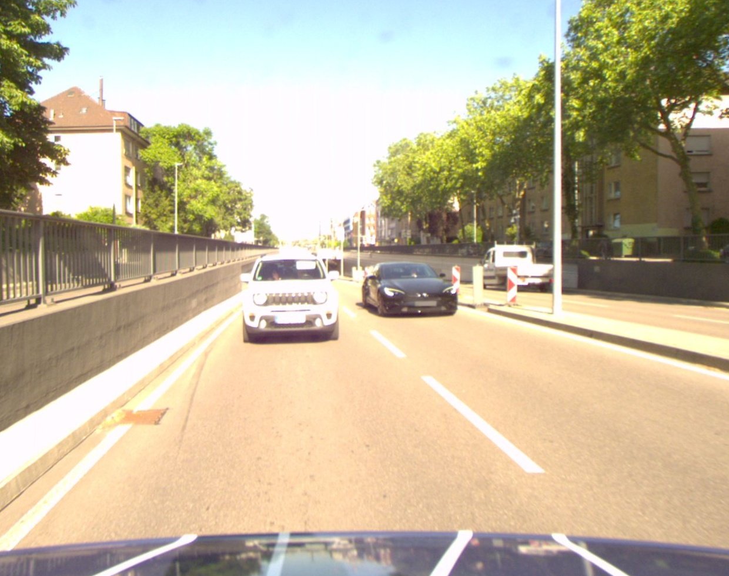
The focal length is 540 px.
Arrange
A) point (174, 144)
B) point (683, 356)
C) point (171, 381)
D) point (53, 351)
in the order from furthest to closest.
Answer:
point (174, 144)
point (683, 356)
point (171, 381)
point (53, 351)

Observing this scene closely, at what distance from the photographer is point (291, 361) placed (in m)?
8.75

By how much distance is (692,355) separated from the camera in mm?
8368

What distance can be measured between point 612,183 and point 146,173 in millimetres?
45636

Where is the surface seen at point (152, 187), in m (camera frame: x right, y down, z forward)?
(-22.61, -10.58, 52.88)

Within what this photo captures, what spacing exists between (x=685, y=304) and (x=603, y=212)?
33.2 metres

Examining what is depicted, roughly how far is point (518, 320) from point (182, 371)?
313 inches

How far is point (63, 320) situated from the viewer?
539 centimetres

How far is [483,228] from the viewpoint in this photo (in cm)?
7874

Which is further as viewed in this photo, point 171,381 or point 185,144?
point 185,144

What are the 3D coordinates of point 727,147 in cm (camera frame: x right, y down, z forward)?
(2658, -1068, 4468)

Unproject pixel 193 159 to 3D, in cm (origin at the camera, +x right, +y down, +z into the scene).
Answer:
(-1799, -1321, 5235)

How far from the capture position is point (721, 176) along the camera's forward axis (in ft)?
147

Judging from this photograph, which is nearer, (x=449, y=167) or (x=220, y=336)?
(x=220, y=336)

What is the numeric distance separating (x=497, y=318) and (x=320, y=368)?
7.07 m

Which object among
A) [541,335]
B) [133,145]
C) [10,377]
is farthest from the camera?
[133,145]

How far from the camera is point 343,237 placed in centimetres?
6063

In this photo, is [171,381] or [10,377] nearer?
[10,377]

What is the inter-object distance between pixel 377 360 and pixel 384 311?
6060 mm

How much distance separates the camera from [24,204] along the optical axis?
153 feet

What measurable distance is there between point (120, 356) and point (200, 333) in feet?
13.2

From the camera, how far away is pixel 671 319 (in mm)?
15585

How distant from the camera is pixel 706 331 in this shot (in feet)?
42.5
